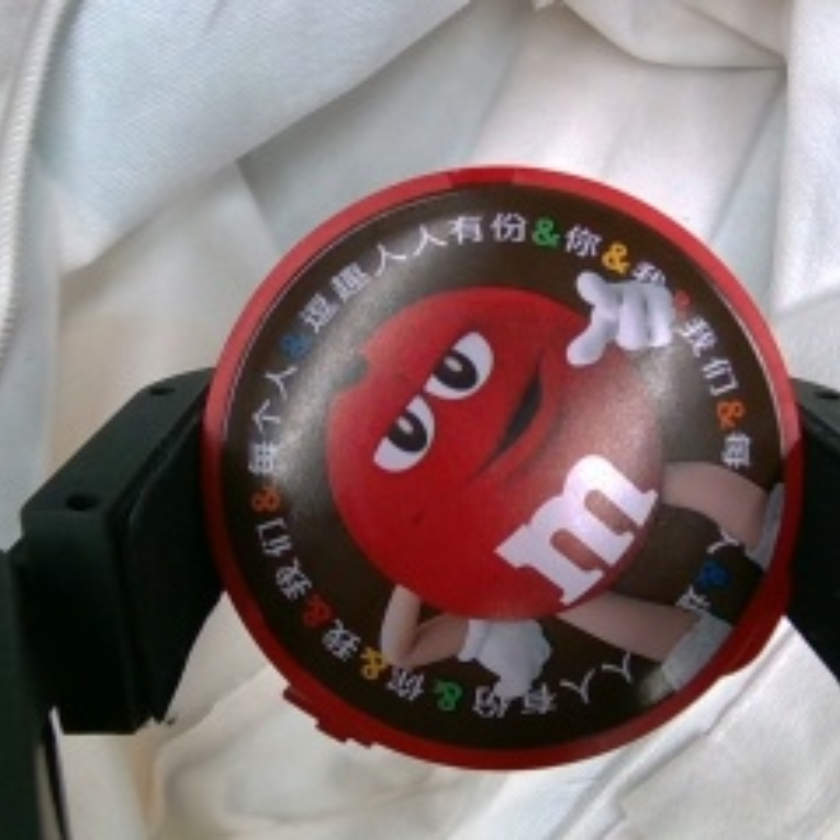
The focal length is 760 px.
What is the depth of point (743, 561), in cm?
7.2
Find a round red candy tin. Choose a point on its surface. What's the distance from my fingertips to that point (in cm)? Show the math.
Where the fingertips would meet: at (505, 433), depth ≈ 11.2 cm
Round red candy tin: at (502, 442), depth ≈ 7.1 cm
Forward = object depth - fingertip depth = 7.1 - 11.2 = -4.1 cm
Right of the fingertips ≈ -0.4 cm
Down from the fingertips ≈ 0.0 cm
Total distance = √(forward² + right² + down²) = √((-4.1)² + (-0.4)² + 0.0²) = 4.1 cm
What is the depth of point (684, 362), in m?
0.072
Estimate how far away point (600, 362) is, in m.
0.072
